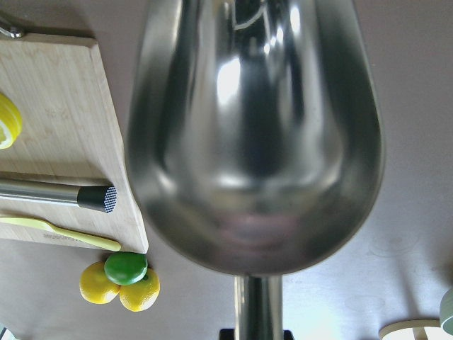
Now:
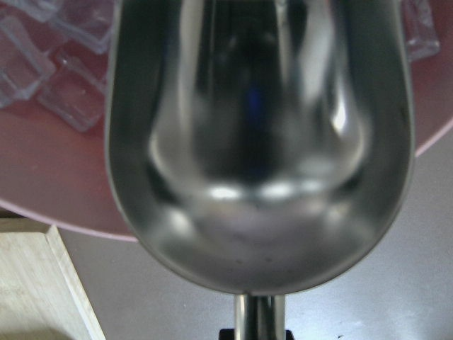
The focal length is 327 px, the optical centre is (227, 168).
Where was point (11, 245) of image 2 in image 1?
[59, 59]
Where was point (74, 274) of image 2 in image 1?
[112, 107]
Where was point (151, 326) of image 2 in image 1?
hidden
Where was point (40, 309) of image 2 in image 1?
[81, 137]
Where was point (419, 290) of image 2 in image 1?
[432, 170]
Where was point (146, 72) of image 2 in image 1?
out of view
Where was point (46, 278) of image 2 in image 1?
[87, 102]
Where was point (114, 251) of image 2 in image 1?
hidden
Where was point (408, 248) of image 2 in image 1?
[429, 117]
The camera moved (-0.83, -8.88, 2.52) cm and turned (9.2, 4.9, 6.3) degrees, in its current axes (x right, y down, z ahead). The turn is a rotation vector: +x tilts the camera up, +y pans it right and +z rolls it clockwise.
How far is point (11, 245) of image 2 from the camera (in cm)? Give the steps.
In image 1: (59, 59)
Lens distortion: small
Corrected for the turn = (59, 59) rotated by (-9.2, -4.9, -6.3) degrees = (20, 131)
Shift in y = 131 − 245 = -114 px
Pixels from centre = 131 − 168 = -37 px
Depth = (focal length × move down − pixels from centre × move ahead) ÷ shift = (327 × (-8.88) − (-37) × 2.52) ÷ (-114) = (-2903.76 − (-93.24)) ÷ (-114) = -2810.52 ÷ (-114) = 24.7 cm
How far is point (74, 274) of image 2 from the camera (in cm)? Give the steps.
In image 1: (112, 107)
Lens distortion: small
Corrected for the turn = (112, 107) rotated by (-9.2, -4.9, -6.3) degrees = (78, 174)
Shift in y = 174 − 274 = -100 px
Pixels from centre = 174 − 168 = 6 px
Depth = (focal length × move down − pixels from centre × move ahead) ÷ shift = (327 × (-8.88) − 6 × 2.52) ÷ (-100) = (-2903.76 − 15.12) ÷ (-100) = -2918.88 ÷ (-100) = 29.2 cm
